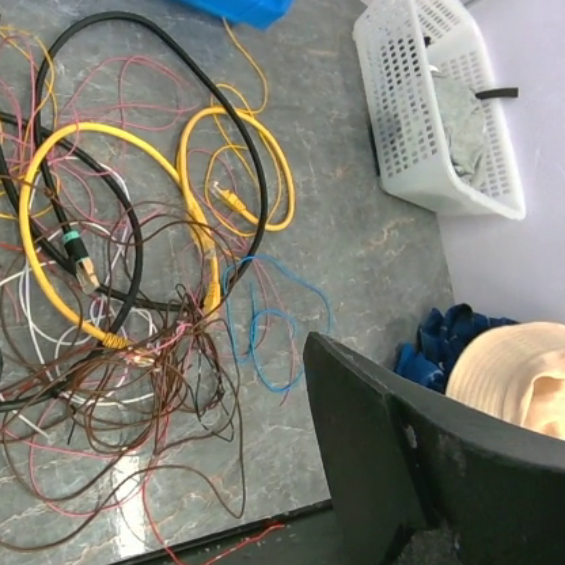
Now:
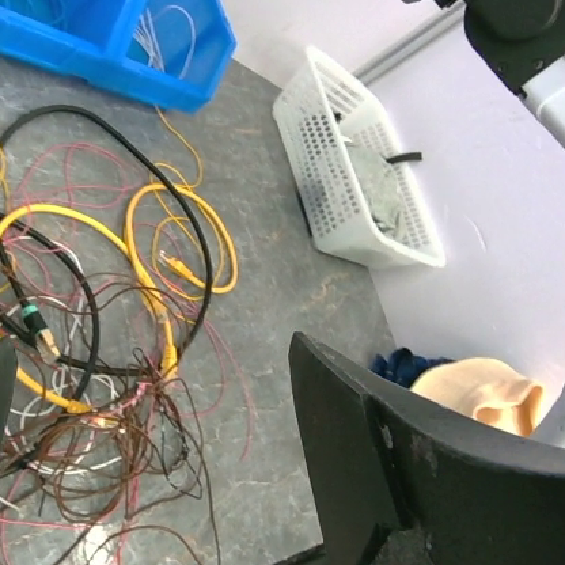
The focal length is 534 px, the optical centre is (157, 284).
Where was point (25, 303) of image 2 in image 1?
[66, 228]
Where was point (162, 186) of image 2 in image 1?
[222, 110]
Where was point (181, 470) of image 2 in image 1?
[214, 410]
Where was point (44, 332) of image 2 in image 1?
[84, 260]
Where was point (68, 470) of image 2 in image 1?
[100, 402]
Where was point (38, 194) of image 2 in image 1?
[88, 112]
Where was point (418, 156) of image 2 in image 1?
[514, 93]
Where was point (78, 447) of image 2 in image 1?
[111, 380]
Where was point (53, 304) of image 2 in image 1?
[96, 231]
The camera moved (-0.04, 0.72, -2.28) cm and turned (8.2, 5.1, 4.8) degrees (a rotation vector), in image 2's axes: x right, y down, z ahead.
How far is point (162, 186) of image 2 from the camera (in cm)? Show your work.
Match in image 1: (222, 110)
Lens distortion: small
With the camera's turn undone = (222, 110) rotated by (-8.2, -5.1, -4.8) degrees = (162, 189)
Shift in y = 189 − 186 = 3 px, too small to triangulate
Depth ≈ 57.9 cm
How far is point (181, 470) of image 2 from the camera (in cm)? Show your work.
Match in image 1: (214, 410)
Lens distortion: small
With the camera's turn undone = (214, 410) rotated by (-8.2, -5.1, -4.8) degrees = (182, 489)
Shift in y = 489 − 470 = 19 px
Pixels from centre = 489 − 284 = 205 px
Depth = (focal length × move down − pixels from centre × move ahead) / shift = (534 × 0.72 − 205 × (-2.28)) / 19 = (384.48 − (-467.4)) / 19 = 851.88 / 19 = 44.8 cm
